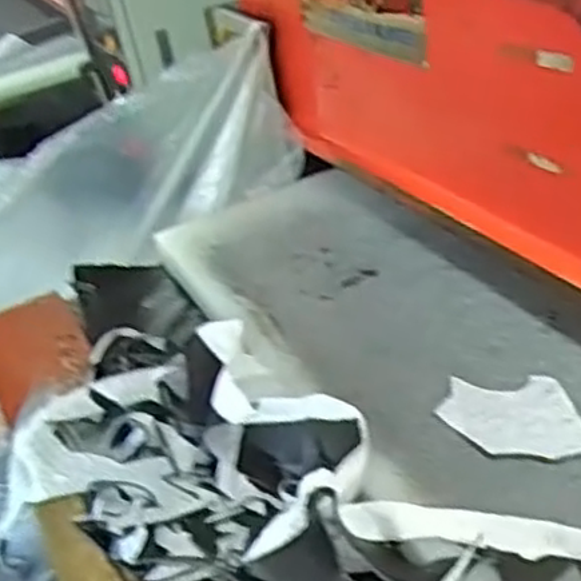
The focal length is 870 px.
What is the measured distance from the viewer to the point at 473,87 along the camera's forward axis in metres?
0.83

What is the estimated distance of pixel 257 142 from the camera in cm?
118.9

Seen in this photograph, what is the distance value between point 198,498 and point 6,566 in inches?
30.71

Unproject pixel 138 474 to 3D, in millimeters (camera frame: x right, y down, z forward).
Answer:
(-130, 158, 754)

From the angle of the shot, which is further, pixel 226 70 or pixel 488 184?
pixel 226 70

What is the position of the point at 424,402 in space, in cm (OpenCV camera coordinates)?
(11.6, 9.8, 75.3)

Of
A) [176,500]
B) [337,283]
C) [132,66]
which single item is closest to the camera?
[176,500]

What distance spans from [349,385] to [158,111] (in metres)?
0.57

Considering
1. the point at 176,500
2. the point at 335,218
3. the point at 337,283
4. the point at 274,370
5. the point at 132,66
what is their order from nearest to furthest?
the point at 176,500 < the point at 274,370 < the point at 337,283 < the point at 335,218 < the point at 132,66

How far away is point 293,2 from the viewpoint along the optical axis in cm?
113.2

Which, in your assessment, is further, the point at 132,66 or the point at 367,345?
the point at 132,66

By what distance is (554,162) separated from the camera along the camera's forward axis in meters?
0.75

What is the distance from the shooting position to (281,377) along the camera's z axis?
31.36 inches

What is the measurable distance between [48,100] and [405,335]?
146.1 centimetres

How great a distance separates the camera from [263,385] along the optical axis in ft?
2.54

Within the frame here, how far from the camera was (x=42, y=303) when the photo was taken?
3.526 feet

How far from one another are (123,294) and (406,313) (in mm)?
355

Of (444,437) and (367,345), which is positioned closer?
(444,437)

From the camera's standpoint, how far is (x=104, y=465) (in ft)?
2.48

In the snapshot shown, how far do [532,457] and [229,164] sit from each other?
65.6 cm

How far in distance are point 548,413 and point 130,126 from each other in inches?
29.03

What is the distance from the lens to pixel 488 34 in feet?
2.53

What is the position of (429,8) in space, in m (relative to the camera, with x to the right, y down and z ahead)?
(0.134, -0.272, 0.838)
